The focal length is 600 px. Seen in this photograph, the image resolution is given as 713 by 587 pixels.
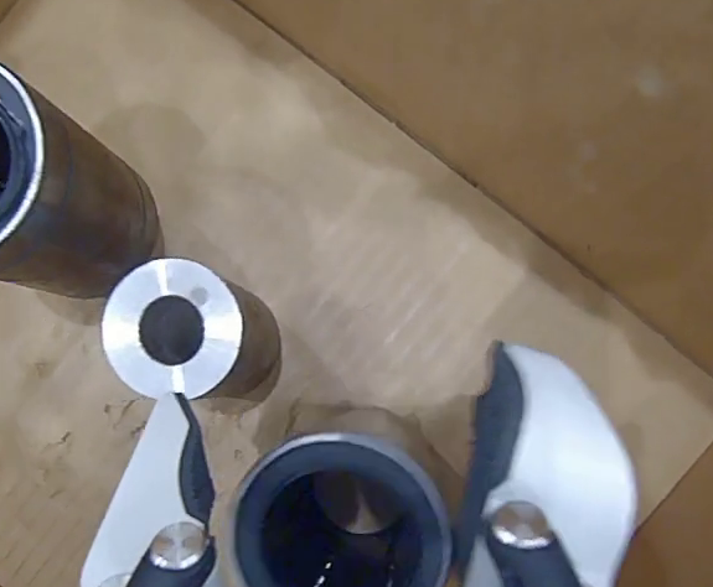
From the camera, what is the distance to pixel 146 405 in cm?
20.2

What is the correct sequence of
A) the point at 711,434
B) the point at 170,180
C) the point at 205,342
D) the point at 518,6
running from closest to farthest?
the point at 518,6 < the point at 205,342 < the point at 711,434 < the point at 170,180

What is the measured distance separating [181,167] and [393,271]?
0.267 ft

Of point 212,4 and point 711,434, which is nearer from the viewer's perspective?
point 711,434

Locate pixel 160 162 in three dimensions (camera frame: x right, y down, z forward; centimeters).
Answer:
(-6.8, -4.4, 21.3)

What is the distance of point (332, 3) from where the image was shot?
0.555 feet

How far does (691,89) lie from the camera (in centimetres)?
10.0

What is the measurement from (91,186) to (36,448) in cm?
10.1

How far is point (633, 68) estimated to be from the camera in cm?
10.6

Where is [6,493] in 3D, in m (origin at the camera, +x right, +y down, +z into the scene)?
(-0.126, 0.070, 0.201)

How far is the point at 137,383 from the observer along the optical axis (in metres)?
0.154

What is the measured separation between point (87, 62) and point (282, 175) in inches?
3.20

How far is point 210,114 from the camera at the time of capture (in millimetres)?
214

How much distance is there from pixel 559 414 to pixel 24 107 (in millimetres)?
136

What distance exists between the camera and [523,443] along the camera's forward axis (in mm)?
83

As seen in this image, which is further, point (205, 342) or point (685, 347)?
point (685, 347)

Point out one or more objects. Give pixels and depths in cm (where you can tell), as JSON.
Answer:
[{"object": "upright dark tube", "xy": [342, 541]}, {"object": "cardboard box", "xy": [579, 73], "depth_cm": 11.8}]

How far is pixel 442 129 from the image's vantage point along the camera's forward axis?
0.185m
